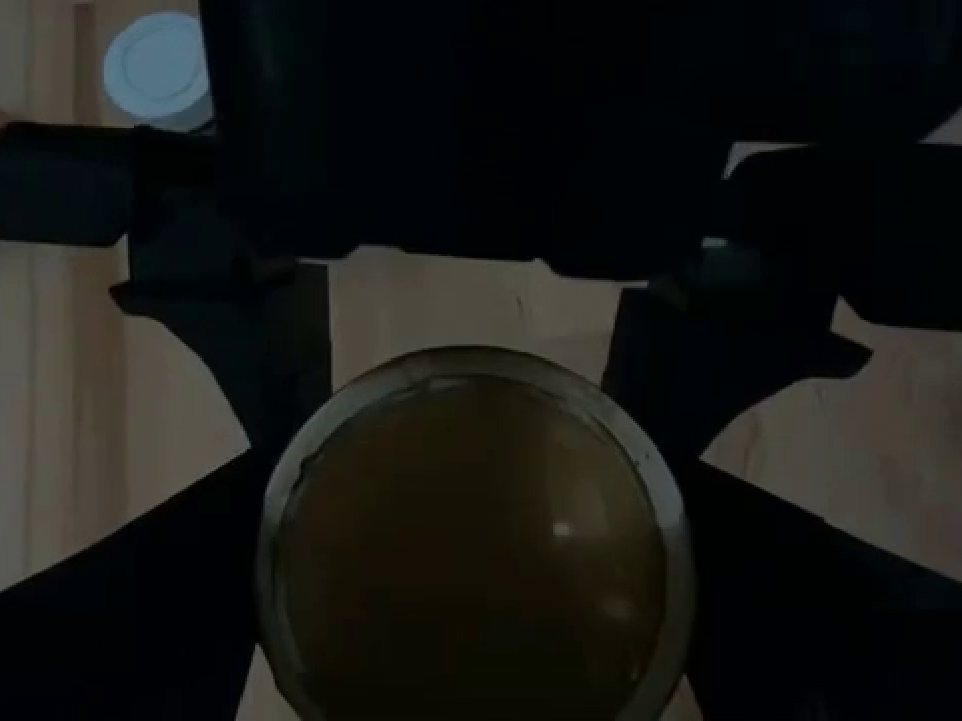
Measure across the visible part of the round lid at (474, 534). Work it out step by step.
Physical size ≈ 5.2 cm
Opposite edges: (263, 534), (686, 534)
Size in the image = 686 - 263 = 423 px
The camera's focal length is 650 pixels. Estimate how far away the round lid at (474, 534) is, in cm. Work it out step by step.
Depth = focal length × physical size / size in the image = 650 × 5.2 / 423 = 8.0 cm
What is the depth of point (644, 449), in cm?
8.1
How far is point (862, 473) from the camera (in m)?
0.286
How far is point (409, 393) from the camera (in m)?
0.084
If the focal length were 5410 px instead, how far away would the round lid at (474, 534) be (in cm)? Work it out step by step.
Depth = focal length × physical size / size in the image = 5410 × 5.2 / 423 = 66.5 cm
